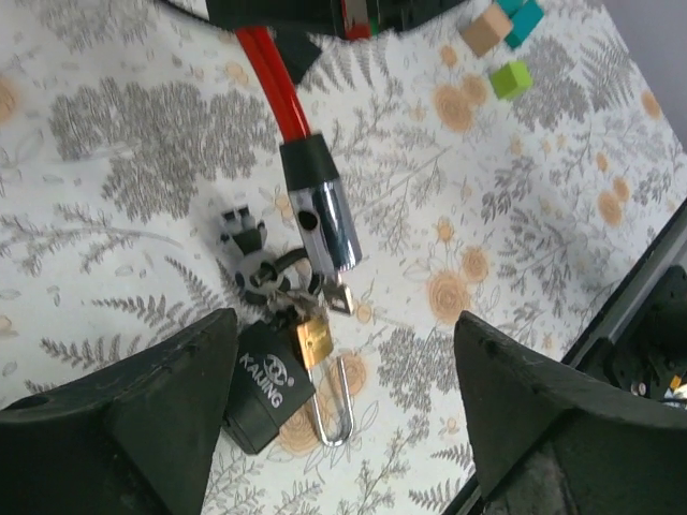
What's farther from the viewpoint: point (247, 438) or point (675, 131)?
(A) point (247, 438)
(B) point (675, 131)
B
What's farther from the viewpoint: point (451, 479) or point (564, 39)?
(A) point (564, 39)
(B) point (451, 479)
A
What's farther from the viewpoint: point (397, 124) or point (598, 495)?
(A) point (598, 495)
(B) point (397, 124)
B
Is it more than 5.1 centimeters from the camera to point (509, 363)?
(A) Yes
(B) No
A
